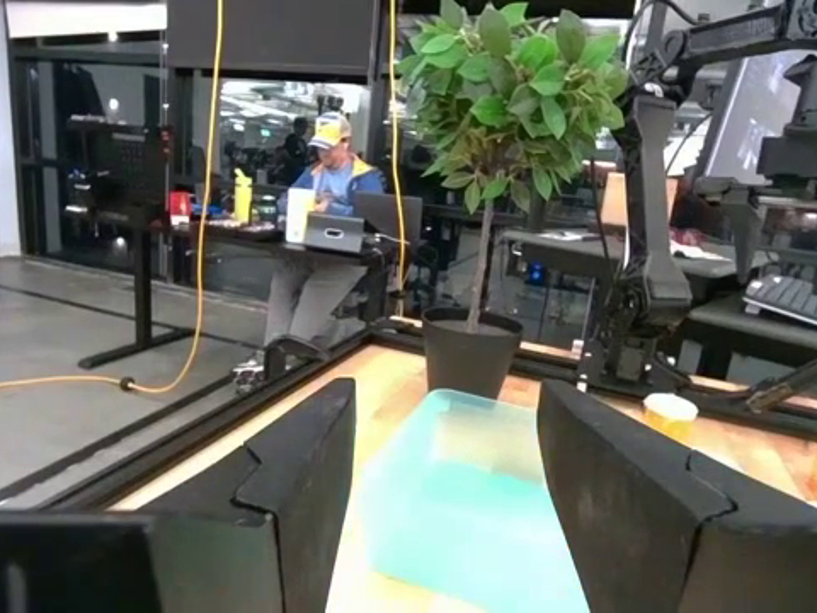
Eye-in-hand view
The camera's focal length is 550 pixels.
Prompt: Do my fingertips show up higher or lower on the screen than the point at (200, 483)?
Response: Higher.

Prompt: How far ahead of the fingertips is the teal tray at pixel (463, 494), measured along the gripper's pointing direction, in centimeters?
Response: Roughly 28.2 cm.

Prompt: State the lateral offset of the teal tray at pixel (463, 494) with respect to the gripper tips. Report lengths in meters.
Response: Right by 0.043 m.

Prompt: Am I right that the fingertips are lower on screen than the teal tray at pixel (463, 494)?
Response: No.

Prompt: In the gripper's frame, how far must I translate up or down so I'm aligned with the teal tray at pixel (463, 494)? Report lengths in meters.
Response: Down by 0.244 m.

